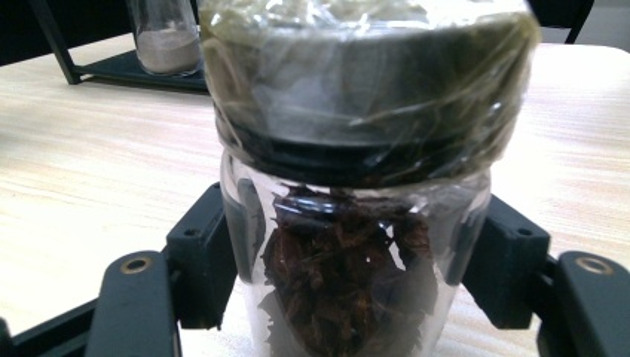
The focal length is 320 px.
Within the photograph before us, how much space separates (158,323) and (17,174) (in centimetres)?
22.0

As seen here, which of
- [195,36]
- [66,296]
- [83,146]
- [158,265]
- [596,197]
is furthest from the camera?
[195,36]

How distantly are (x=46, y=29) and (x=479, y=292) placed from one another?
1.401ft

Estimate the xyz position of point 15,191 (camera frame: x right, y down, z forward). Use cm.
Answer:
(-17.5, 0.6, 18.9)

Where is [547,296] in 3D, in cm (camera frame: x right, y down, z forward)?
(5.1, 2.5, 7.0)

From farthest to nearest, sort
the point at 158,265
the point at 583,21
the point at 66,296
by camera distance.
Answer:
the point at 583,21
the point at 66,296
the point at 158,265

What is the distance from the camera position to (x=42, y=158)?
0.218m

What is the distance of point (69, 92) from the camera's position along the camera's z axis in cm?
32.0

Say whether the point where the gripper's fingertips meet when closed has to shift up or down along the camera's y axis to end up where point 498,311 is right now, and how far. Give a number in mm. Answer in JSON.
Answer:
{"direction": "down", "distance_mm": 23}

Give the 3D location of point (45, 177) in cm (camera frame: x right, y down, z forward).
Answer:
(-16.7, -0.2, 20.0)

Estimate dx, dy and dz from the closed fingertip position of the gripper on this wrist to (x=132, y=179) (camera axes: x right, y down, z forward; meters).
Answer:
(-0.122, -0.009, 0.089)

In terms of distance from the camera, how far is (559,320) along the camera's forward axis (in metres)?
0.066

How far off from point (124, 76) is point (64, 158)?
14.7 cm

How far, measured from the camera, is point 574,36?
2.780ft

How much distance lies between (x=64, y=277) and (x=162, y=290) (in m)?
0.120

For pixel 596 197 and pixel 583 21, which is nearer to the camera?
pixel 596 197

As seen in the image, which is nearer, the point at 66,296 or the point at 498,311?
the point at 498,311

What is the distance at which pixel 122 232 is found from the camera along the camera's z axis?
0.544 ft

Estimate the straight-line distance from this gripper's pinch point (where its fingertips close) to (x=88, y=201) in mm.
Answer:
155

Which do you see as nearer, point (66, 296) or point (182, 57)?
point (66, 296)

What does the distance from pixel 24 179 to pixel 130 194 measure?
70 millimetres

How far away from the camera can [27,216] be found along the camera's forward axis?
172mm

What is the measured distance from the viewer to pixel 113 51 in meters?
0.463

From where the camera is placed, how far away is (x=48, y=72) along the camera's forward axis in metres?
0.374

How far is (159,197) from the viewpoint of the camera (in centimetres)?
19.0

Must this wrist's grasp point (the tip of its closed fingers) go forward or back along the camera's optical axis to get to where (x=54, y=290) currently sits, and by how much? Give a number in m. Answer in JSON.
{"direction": "forward", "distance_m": 0.026}
